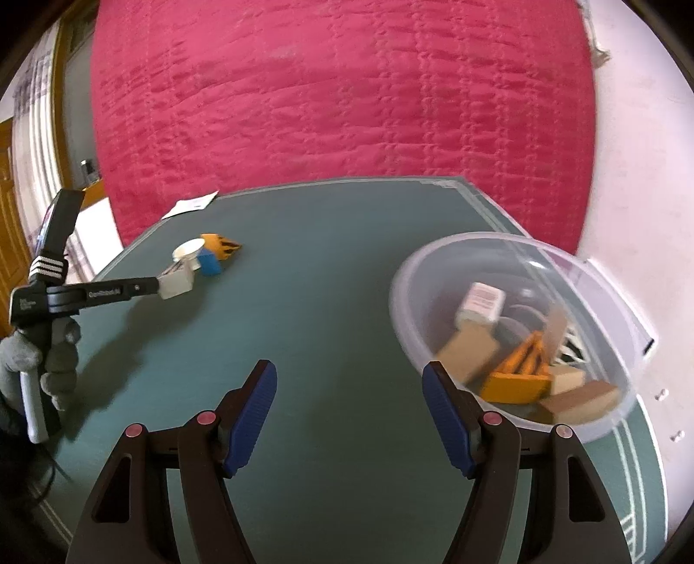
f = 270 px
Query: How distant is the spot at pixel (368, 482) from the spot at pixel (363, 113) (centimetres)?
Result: 68.3 cm
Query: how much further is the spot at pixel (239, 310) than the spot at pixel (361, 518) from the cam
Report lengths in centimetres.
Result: 14.4 cm
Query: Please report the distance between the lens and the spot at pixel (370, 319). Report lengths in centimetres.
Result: 22.4 cm
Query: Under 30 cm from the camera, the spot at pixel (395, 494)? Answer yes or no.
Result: Yes
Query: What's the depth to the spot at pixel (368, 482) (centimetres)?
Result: 12.1 cm
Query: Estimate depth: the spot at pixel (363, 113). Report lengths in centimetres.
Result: 53.8 cm
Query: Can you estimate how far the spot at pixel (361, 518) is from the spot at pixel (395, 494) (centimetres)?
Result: 2.3 cm
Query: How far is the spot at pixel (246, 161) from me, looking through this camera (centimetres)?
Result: 61.5 cm
